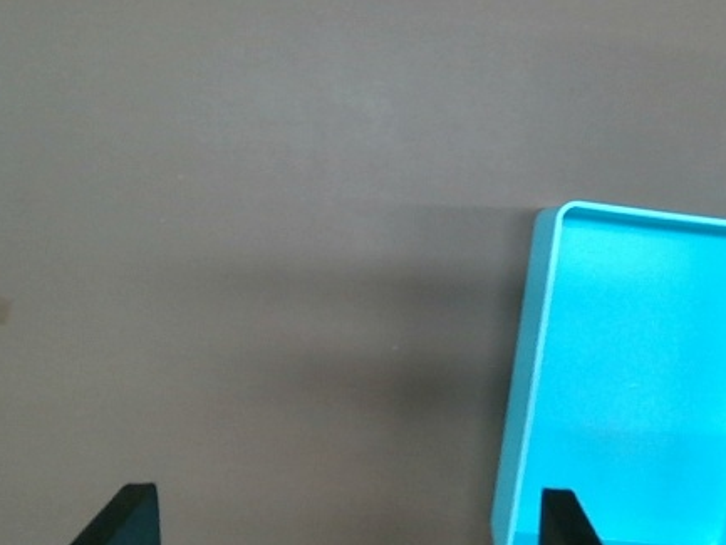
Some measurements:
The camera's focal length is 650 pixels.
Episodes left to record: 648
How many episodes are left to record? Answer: There are 648 episodes left to record.
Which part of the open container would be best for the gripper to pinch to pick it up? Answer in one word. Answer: Rim
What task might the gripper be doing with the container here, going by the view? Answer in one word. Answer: Grasping
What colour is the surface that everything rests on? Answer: Brownish grey
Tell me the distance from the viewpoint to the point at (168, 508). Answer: About 23.8 inches.
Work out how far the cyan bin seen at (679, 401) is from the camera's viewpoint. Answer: About 22.7 inches.
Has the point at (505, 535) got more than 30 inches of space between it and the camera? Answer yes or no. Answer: No.
